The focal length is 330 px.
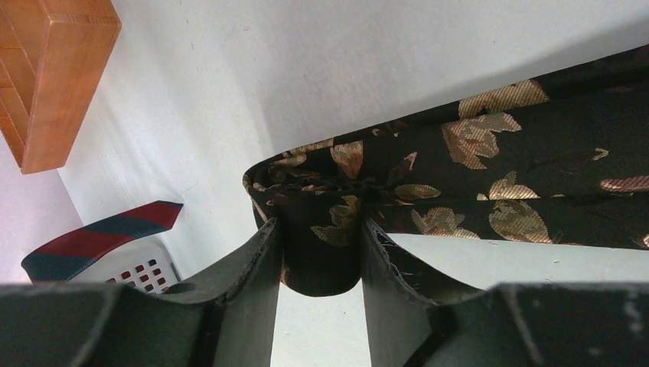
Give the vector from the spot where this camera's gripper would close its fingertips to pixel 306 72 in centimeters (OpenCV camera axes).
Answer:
(-0.8, -7.6, 2.1)

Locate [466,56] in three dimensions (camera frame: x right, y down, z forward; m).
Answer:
(0.053, -0.048, 0.123)

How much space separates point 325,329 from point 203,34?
0.697 feet

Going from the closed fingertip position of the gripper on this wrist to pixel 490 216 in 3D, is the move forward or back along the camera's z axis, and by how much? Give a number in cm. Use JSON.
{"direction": "back", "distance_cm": 2.2}

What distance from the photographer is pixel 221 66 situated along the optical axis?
210 millimetres

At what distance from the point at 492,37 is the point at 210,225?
0.24 meters

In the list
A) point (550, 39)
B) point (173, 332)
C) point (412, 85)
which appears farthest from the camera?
point (412, 85)

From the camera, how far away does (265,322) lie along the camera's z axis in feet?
0.30

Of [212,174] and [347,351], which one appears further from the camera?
[212,174]

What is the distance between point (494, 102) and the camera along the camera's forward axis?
11.5 cm

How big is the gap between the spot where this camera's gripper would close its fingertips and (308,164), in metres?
0.04

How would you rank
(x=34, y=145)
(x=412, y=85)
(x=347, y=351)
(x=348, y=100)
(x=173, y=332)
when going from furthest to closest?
(x=34, y=145)
(x=347, y=351)
(x=348, y=100)
(x=412, y=85)
(x=173, y=332)

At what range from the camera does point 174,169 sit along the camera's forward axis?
28.8cm

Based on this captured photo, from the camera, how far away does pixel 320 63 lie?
16.4 centimetres

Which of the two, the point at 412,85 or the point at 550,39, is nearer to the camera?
the point at 550,39

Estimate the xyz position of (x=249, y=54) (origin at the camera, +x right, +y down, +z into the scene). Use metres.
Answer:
(-0.045, -0.076, 0.191)

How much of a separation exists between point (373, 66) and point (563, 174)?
0.281 ft

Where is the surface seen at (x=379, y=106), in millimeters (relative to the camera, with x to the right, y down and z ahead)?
(24, -36, 151)

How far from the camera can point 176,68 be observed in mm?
240

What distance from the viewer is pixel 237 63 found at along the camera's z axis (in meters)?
0.20

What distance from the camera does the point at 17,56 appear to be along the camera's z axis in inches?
13.60

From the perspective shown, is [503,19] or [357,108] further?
[357,108]

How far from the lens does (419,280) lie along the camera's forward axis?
0.08m

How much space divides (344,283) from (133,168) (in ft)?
0.97

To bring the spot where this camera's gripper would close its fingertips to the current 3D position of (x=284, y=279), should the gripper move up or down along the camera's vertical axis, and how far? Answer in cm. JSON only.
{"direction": "down", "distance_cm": 2.4}

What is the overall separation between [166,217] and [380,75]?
22.1 centimetres

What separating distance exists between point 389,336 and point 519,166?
0.07 m
